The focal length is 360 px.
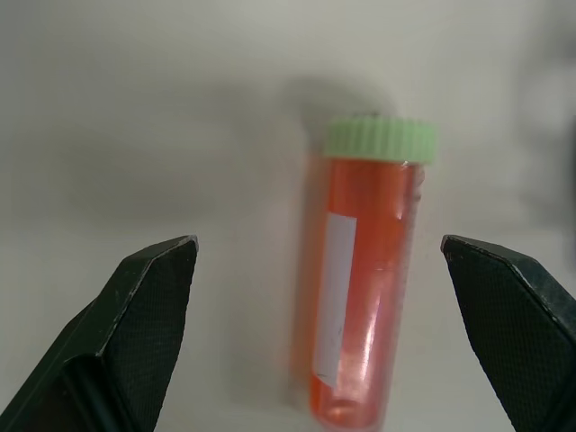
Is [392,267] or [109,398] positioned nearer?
[109,398]

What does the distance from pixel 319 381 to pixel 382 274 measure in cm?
4.5

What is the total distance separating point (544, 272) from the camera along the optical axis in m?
0.070

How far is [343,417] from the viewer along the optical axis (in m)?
0.126

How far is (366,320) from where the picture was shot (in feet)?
0.393

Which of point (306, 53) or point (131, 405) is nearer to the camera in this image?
point (131, 405)

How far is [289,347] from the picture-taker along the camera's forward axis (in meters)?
0.138

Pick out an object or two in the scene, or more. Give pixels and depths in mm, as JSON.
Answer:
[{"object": "ribbed pale-green cap", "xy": [381, 139], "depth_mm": 108}]

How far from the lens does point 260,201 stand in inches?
5.08

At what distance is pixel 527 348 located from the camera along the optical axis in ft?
0.215

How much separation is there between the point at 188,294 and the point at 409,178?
0.077 metres

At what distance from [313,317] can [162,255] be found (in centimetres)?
7.7

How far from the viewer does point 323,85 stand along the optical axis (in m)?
0.124

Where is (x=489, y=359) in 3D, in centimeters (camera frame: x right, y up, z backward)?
(4.5, -3.1, -7.7)

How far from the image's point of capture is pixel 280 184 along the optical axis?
0.129 metres

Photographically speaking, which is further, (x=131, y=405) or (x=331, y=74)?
(x=331, y=74)

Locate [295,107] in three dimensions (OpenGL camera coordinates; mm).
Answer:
(3, 39, -125)

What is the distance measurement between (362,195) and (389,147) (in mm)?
17
